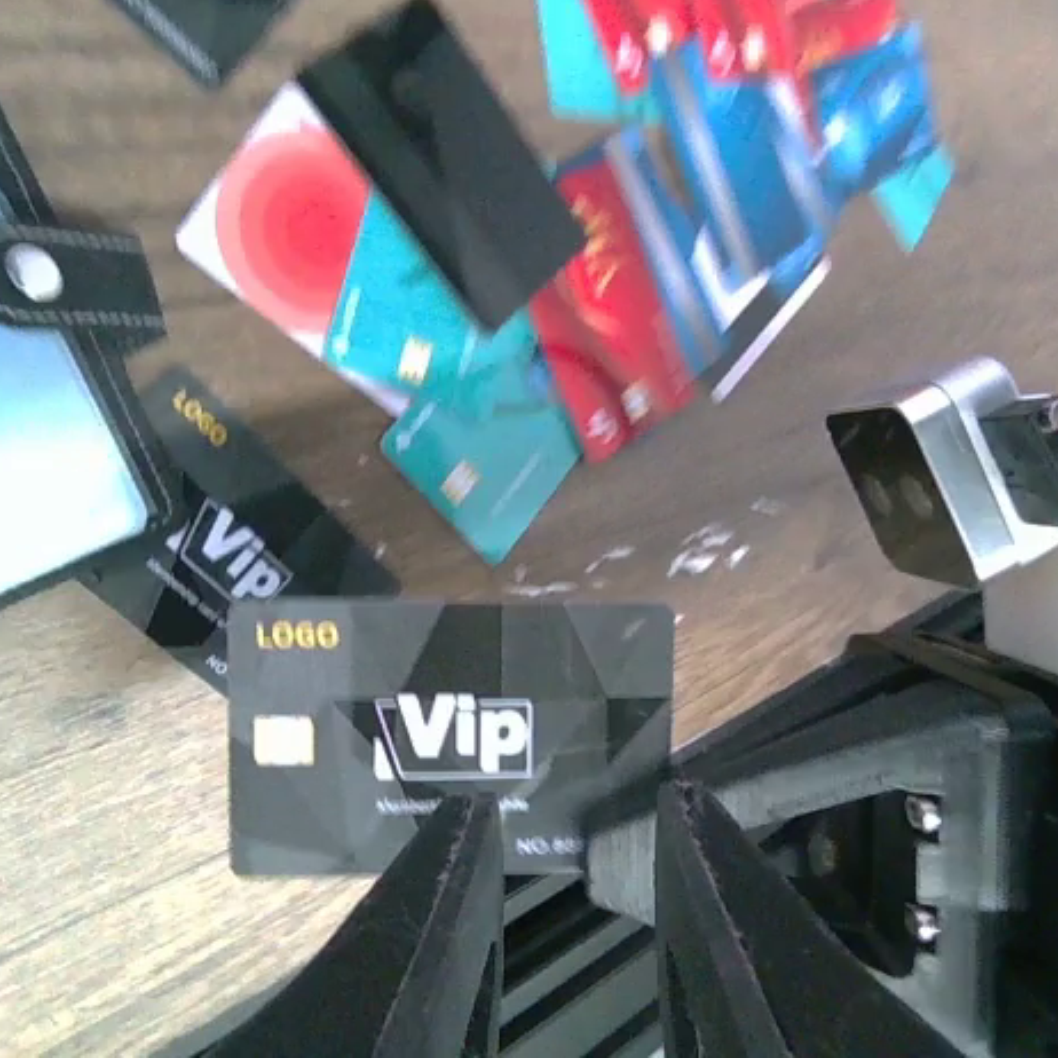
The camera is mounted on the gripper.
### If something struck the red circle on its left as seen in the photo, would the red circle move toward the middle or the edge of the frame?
The middle.

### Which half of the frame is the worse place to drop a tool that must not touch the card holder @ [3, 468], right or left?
Left.

